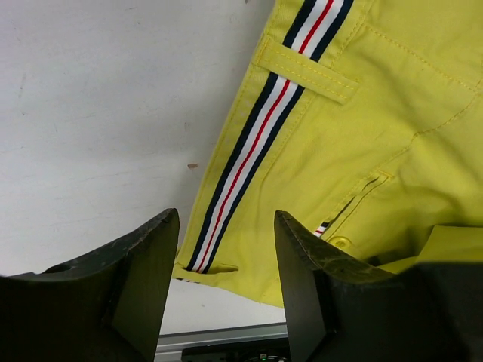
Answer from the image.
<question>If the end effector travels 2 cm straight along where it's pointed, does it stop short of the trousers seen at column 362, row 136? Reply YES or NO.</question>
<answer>YES</answer>
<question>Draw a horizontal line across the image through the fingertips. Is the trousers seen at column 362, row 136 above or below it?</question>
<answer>The trousers seen at column 362, row 136 appears above the fingertips in the image.</answer>
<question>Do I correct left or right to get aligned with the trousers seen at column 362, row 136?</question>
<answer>My answer: right.</answer>
